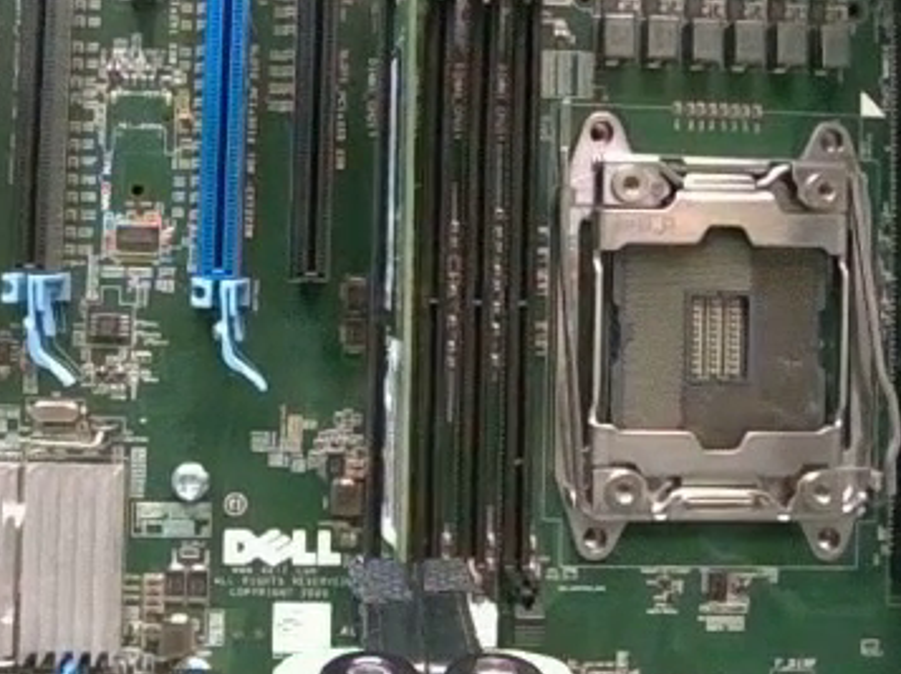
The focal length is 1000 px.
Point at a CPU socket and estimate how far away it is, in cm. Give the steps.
Position in the image: (707, 392)
Endpoints: (718, 160), (718, 521)
Span in the image = 521 - 160 = 361 px
True span: about 8.3 cm
Distance from the camera = focal length * true span / span in the image = 1000 * 8.3 / 361 = 23.0 cm
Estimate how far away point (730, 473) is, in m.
0.23
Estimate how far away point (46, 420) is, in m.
0.22
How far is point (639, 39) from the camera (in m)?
0.23
